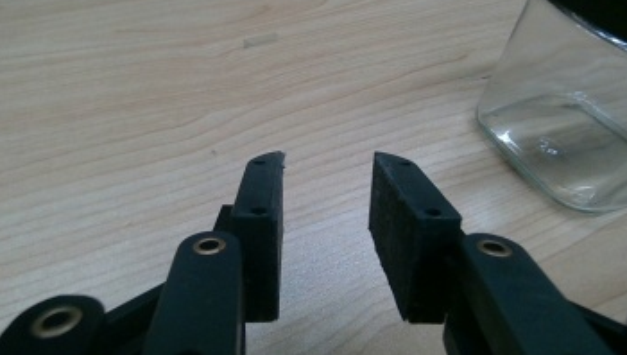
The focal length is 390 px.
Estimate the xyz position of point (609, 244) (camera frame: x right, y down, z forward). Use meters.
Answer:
(0.115, 0.026, 0.157)

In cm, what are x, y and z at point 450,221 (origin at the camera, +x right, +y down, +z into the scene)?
(2.5, 0.8, 7.3)

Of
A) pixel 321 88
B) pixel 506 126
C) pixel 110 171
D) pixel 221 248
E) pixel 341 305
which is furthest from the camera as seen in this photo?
pixel 321 88

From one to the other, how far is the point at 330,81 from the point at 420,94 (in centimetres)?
4.8

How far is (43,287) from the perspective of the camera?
5.02 inches

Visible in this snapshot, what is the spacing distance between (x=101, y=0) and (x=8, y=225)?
0.584ft

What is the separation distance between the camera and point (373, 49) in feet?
0.761

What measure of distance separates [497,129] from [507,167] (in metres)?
0.019

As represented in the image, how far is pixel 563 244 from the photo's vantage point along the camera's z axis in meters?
0.155

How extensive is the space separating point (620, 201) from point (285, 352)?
14.8cm

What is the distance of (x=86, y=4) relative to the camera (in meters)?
0.245

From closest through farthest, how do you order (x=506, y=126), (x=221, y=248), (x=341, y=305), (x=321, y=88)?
(x=221, y=248)
(x=341, y=305)
(x=506, y=126)
(x=321, y=88)

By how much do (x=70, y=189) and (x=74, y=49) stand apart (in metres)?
0.107

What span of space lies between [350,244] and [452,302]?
7.6 cm

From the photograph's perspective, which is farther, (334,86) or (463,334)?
(334,86)

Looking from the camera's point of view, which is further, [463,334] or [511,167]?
[511,167]

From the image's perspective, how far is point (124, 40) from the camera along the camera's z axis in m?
0.221

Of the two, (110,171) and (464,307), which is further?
(110,171)

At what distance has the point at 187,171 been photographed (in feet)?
0.536

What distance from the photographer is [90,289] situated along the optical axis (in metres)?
0.128

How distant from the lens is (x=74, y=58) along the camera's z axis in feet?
0.681

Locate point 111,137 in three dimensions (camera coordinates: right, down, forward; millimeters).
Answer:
(-93, -19, 173)

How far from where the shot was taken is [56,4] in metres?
0.243
